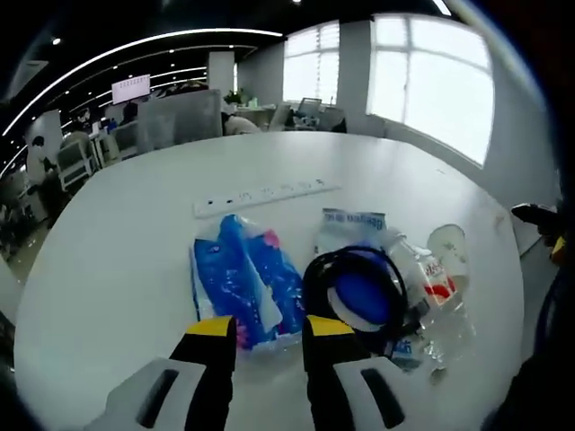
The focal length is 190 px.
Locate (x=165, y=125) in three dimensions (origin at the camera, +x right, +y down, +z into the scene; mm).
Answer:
(-607, -522, 759)

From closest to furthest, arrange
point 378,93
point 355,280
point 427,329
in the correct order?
point 427,329, point 355,280, point 378,93

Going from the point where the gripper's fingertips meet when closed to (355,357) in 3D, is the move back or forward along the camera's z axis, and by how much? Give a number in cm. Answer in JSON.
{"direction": "back", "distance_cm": 6.2}

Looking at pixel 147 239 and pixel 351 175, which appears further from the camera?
pixel 351 175

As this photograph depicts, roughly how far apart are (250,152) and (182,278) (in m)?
0.431

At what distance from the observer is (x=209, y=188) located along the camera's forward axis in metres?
0.368

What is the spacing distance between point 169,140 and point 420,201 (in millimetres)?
1073

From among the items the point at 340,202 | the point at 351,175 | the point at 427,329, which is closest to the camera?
the point at 427,329

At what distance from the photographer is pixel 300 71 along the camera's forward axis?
10.222 ft

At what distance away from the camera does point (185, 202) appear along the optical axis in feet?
1.083

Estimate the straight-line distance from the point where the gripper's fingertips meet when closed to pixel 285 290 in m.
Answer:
0.041

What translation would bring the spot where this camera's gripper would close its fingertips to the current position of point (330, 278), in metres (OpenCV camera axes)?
(0.052, 0.005, 0.061)

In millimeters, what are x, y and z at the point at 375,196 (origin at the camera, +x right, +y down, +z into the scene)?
(185, -56, 340)

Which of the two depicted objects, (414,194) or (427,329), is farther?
(414,194)

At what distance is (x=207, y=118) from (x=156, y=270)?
2.878 feet

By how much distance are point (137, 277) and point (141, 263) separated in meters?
0.026

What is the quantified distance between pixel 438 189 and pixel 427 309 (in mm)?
440

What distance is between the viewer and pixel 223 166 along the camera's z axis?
0.450 meters

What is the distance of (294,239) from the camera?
0.833ft

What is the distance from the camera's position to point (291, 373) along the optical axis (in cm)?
12.9

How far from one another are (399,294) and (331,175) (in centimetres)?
30.7

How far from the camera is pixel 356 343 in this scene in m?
0.072

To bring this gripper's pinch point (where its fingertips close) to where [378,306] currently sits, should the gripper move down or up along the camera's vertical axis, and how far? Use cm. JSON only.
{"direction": "down", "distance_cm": 3.1}

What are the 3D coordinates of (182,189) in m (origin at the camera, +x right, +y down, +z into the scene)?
(-0.216, -0.078, 0.372)

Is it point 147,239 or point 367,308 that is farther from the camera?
point 147,239

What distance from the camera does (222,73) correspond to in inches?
152.73

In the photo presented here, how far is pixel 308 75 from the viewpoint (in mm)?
2993
